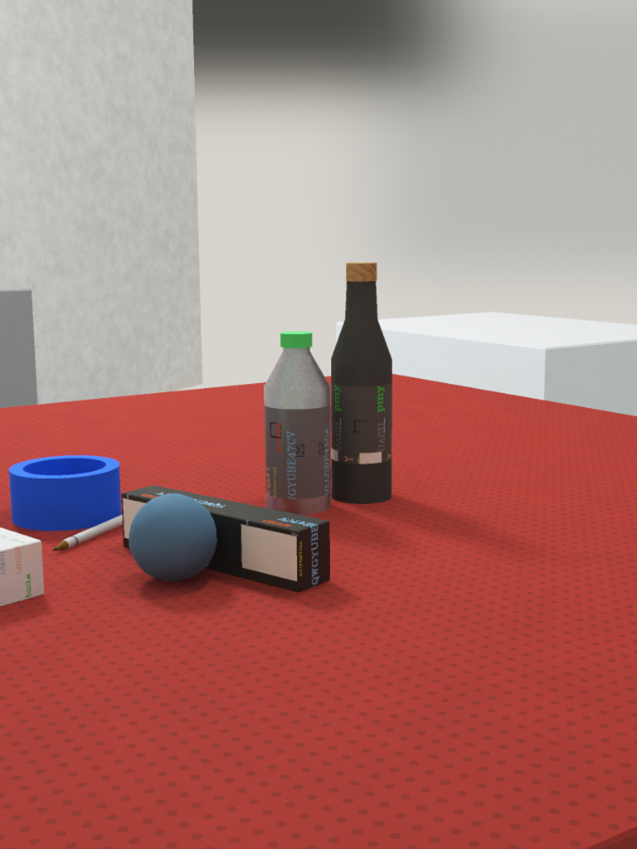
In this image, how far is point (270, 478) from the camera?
1057 mm

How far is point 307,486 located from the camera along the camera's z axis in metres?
1.046

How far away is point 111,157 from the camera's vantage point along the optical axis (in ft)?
17.894

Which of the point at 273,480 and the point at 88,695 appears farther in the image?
the point at 273,480

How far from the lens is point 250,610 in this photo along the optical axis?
790mm

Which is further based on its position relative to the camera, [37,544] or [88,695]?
[37,544]

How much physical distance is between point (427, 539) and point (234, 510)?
0.184 meters

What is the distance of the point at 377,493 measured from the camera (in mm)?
1089

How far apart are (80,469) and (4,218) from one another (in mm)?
4030

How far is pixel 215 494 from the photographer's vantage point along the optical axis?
3.709 feet

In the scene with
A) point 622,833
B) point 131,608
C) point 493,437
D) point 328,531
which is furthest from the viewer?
point 493,437

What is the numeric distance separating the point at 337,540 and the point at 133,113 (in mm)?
4999

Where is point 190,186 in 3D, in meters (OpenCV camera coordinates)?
(-0.695, -1.289, 6.072)

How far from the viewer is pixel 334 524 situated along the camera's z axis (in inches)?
39.94

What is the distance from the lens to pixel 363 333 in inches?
42.02

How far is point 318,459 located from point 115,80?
481.2 centimetres

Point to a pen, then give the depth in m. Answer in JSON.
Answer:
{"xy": [89, 534], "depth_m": 0.967}

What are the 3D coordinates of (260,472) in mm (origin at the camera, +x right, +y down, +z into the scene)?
(-63, 52, 1231)

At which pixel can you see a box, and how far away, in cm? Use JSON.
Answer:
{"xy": [254, 540], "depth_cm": 84.8}
